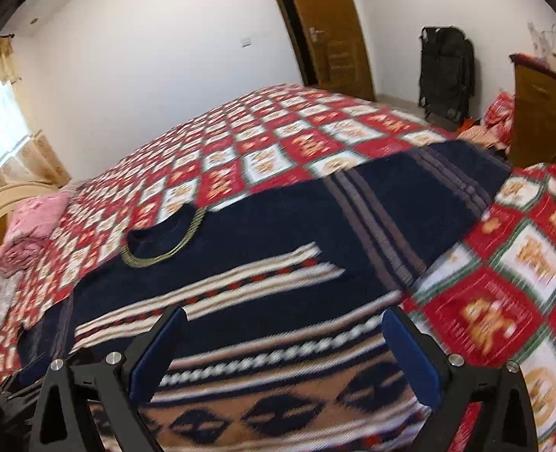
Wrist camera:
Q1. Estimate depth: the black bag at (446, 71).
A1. 113.8 cm.

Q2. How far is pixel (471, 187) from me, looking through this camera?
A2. 22.9 cm.

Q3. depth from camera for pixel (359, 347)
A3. 16.1 cm.

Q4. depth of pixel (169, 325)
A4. 9.2 cm.

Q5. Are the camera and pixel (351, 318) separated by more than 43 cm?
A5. No.

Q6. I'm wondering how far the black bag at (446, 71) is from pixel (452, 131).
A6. 51.0 cm.

